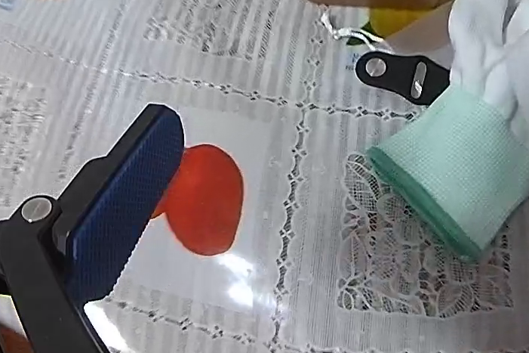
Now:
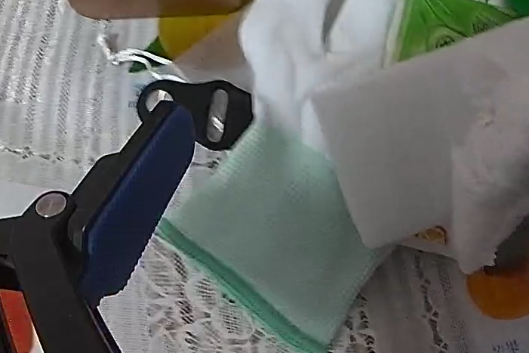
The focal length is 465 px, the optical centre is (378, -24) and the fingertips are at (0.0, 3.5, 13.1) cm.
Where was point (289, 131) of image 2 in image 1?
[475, 96]
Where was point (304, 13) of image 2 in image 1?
[492, 14]
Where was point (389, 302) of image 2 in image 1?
[523, 231]
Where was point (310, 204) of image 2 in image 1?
[484, 151]
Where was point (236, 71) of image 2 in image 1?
[436, 50]
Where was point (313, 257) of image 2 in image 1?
[481, 189]
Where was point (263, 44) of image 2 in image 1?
[464, 31]
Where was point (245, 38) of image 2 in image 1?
[451, 26]
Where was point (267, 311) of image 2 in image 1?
[445, 225]
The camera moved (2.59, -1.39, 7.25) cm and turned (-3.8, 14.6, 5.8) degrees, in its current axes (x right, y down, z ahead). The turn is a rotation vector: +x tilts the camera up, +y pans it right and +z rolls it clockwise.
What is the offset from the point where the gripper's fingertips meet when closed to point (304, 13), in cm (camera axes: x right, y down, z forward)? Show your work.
Match in image 1: (492, 14)
Lens distortion: small
Corrected for the turn = (492, 14) rotated by (3.8, -14.6, -5.8) degrees = (373, -23)
Shift in x = 373 - 304 = 69 px
Pixels from centre = 373 - 378 = -5 px
Depth = (focal length * move right - pixels from centre * move ahead) / shift = (465 * 2.59 - (-5) * 7.25) / 69 = (1204.35 - (-36.25)) / 69 = 1240.6 / 69 = 18.0 cm
Right of the camera = (x - centre x) * depth / focal length = (304 - 378) * 18.0 / 465 = -2.9 cm
Down from the camera = (y - centre y) * depth / focal length = (13 - (-24)) * 18.0 / 465 = 1.4 cm
From the fingertips = (right, down, depth) - fingertips = (-2.9, 1.4, 18.0) - (0.0, 3.5, 13.1) = (-2.9, -2.1, 4.9) cm
Between the fingers? no
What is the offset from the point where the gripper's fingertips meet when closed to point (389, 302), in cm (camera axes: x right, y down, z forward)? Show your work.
Match in image 1: (523, 231)
Lens distortion: too large to triangulate
Depth ≈ 13.7 cm
Right of the camera ≈ 0.4 cm
Down from the camera ≈ 11.7 cm
From the fingertips = (right, down, depth) - fingertips = (0.4, 11.7, 13.7) - (0.0, 3.5, 13.1) = (0.4, 8.2, 0.6) cm
Between the fingers? no
